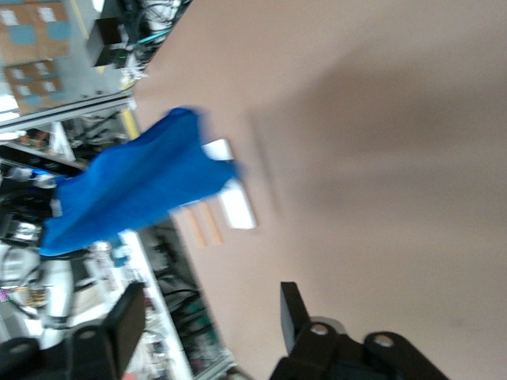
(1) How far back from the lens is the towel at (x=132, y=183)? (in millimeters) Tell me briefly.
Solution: 272 mm, roughly.
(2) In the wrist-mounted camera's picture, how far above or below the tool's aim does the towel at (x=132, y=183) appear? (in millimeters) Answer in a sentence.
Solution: Jog 40 mm up.
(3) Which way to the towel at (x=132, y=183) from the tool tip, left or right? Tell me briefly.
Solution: Left, as far as I can tell.
